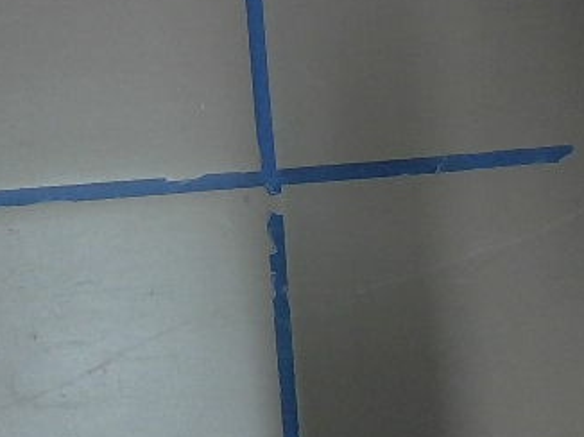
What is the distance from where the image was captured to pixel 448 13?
502 mm

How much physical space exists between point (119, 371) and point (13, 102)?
0.573 ft

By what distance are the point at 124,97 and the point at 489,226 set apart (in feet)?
0.773

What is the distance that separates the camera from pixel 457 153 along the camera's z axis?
510 mm

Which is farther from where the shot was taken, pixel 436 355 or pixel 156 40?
pixel 436 355

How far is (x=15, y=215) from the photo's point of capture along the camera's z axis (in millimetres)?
493

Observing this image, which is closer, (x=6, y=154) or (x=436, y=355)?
(x=6, y=154)

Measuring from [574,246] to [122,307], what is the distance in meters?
0.280

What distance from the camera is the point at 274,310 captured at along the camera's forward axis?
20.11 inches

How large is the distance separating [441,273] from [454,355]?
5.2 cm

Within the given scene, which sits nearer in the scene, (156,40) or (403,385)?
(156,40)

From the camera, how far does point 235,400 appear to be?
0.514 m

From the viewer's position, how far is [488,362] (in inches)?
20.63

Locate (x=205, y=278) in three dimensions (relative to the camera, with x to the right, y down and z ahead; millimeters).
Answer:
(-53, 37, 506)

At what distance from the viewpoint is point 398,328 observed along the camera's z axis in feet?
1.698

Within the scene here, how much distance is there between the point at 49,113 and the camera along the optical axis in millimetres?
489

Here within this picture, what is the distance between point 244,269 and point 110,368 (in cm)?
10.2

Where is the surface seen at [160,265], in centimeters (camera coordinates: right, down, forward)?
(-8.0, 2.9, 50.3)

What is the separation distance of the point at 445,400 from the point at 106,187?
247mm

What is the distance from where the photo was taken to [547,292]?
20.58 inches

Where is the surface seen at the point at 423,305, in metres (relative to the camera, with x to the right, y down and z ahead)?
(0.081, 0.054, 0.518)
